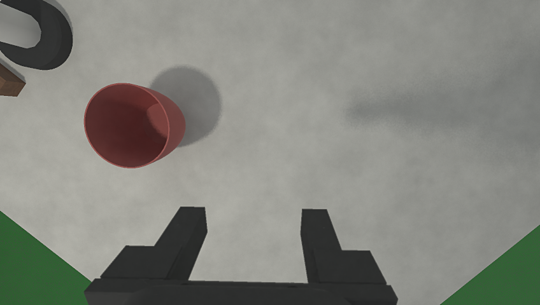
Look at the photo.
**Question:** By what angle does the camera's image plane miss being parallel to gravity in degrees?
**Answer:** 81

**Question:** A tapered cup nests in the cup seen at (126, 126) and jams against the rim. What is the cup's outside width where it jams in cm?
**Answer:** 8.8

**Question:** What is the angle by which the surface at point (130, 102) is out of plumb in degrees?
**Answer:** 12

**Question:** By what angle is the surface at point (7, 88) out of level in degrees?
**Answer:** 90

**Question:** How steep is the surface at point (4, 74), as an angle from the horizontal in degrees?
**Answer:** 89

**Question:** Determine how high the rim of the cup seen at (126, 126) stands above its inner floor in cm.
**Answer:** 8.5

